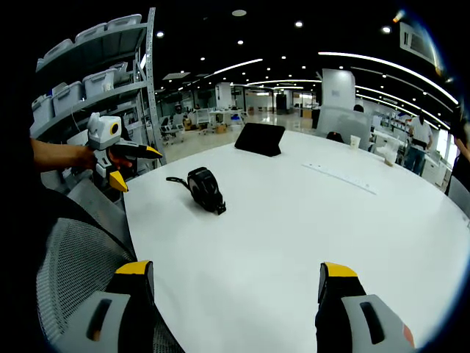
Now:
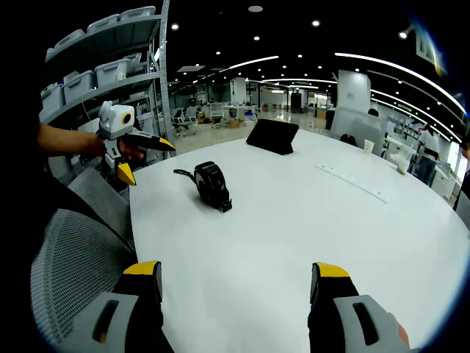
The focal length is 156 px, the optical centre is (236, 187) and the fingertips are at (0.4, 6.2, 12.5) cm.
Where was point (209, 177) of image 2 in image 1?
[203, 182]
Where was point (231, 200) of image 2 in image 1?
[225, 202]
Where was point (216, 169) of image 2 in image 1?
[208, 174]
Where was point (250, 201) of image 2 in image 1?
[244, 204]
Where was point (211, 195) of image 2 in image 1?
[205, 199]
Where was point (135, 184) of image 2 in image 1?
[128, 190]
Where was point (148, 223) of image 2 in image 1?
[146, 231]
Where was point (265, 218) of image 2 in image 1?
[258, 217]
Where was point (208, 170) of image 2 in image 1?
[201, 175]
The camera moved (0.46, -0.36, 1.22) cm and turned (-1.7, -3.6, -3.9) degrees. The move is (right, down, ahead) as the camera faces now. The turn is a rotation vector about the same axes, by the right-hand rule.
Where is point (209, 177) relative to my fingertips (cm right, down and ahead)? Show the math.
Same point in image 1: (203, 182)
Lens distortion: small
Without the rotation = (203, 182) rotated by (1.7, 3.6, 3.9) degrees = (214, 176)
Parallax in x = 214 − 209 = 5 px, too small to triangulate
Depth ≈ 30.7 cm
Right of the camera = (x − centre x) × depth / focal length = (209 − 236) × 30.7 / 156 = -5.3 cm
Down from the camera = (y − centre y) × depth / focal length = (177 − 187) × 30.7 / 156 = -2.0 cm
From the fingertips = (right, down, depth) − fingertips = (-5.3, -2.0, 30.7) − (0.4, 6.2, 12.5) = (-5.7, -8.2, 18.2) cm
Would the fingertips close on that exact spot? no
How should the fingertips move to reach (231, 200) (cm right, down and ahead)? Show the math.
Same point in image 1: (225, 202)
Lens distortion: small
Without the rotation = (225, 202) rotated by (1.7, 3.6, 3.9) degrees = (234, 197)
Parallax in x = 234 − 231 = 3 px, too small to triangulate
Depth ≈ 32.9 cm
Right of the camera ≈ -1.2 cm
Down from the camera ≈ 2.8 cm
From the fingertips = (right, down, depth) − fingertips = (-1.2, 2.8, 32.9) − (0.4, 6.2, 12.5) = (-1.6, -3.4, 20.4) cm
Would the fingertips close on that exact spot? no
